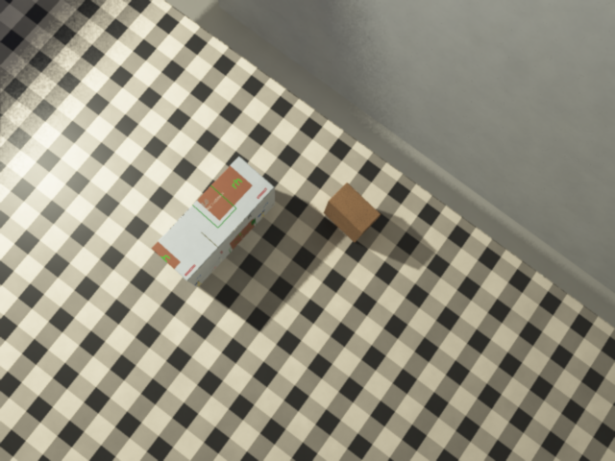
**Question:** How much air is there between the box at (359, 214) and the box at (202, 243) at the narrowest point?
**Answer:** Approx. 5.7 cm

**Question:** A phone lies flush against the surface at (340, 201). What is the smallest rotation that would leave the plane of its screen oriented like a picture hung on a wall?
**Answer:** Approx. 90°

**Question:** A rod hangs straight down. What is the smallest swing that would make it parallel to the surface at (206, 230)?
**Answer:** Approx. 90°

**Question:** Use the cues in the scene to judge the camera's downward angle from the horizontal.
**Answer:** Approx. 80°

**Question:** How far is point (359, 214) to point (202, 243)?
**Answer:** Approx. 16.6 cm

